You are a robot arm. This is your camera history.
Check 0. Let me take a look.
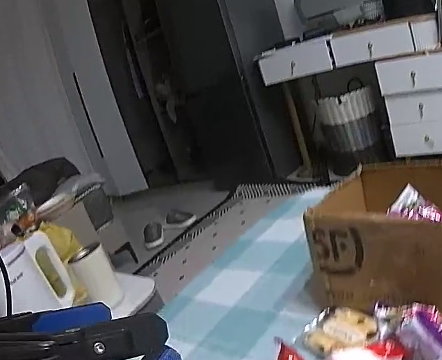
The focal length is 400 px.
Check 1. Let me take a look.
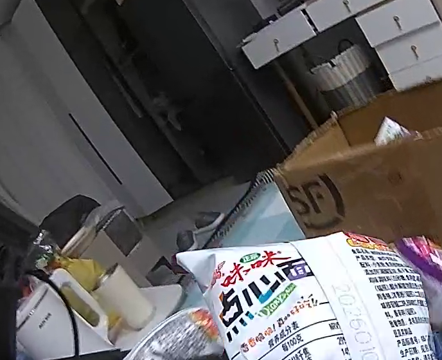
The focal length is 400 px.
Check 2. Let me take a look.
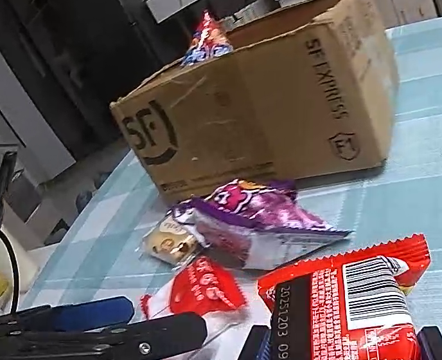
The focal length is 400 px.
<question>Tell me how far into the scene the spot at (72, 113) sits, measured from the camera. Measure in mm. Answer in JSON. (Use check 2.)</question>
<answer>{"result_mm": 2830}</answer>
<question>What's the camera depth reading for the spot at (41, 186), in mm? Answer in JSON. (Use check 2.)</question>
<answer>{"result_mm": 3536}</answer>
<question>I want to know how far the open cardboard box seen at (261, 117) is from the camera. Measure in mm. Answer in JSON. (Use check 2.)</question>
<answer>{"result_mm": 255}</answer>
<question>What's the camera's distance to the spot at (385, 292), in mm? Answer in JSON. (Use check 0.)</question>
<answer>{"result_mm": 321}</answer>
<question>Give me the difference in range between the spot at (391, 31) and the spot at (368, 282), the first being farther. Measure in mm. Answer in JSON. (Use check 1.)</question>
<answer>{"result_mm": 1494}</answer>
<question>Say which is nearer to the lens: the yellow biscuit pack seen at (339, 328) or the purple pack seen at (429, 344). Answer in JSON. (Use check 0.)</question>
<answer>{"result": "purple pack"}</answer>
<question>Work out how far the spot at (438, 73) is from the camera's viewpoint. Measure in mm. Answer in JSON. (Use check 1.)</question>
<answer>{"result_mm": 1566}</answer>
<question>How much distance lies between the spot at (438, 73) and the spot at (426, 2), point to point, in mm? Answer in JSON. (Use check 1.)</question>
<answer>{"result_mm": 345}</answer>
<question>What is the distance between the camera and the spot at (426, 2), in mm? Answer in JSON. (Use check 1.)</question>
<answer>{"result_mm": 1420}</answer>
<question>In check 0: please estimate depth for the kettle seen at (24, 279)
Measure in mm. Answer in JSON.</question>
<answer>{"result_mm": 693}</answer>
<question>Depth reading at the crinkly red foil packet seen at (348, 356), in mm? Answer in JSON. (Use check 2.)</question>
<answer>{"result_mm": 91}</answer>
